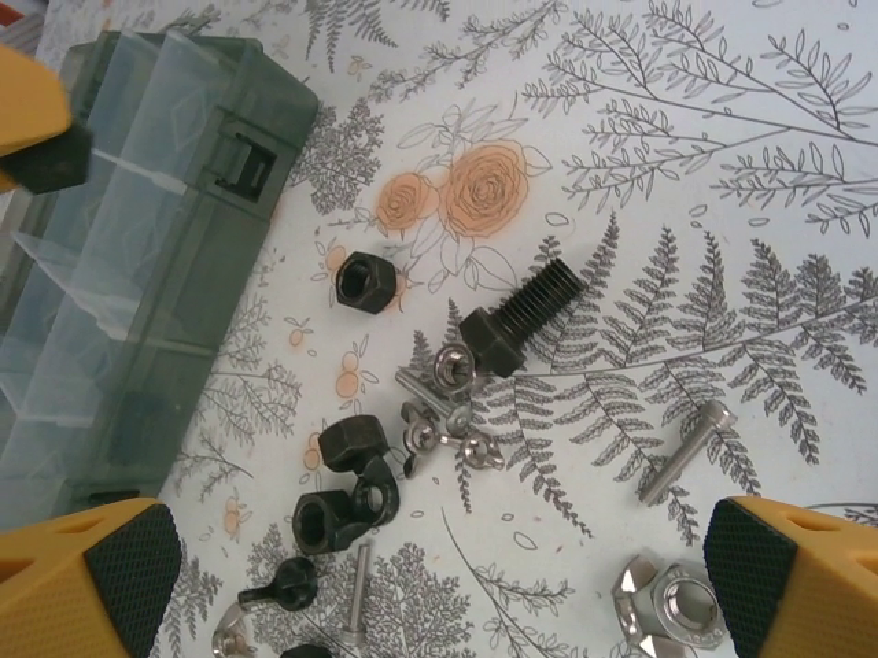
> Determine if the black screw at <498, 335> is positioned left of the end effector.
No.
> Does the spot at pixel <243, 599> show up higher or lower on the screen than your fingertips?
The spot at pixel <243, 599> is lower in the picture.
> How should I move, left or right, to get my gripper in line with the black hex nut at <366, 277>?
Pretty sure it's left.
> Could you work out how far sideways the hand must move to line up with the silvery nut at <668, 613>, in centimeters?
5.9 centimeters right to line up with the silvery nut at <668, 613>.
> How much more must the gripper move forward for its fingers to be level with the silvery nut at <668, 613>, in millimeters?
About 24 millimeters, forward only.
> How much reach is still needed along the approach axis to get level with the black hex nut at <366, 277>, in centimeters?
About 15.0 centimeters, forward only.
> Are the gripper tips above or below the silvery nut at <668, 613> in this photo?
In the photo, the gripper tips are above the silvery nut at <668, 613>.
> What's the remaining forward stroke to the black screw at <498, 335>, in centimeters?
The black screw at <498, 335> is 8.2 centimeters ahead.
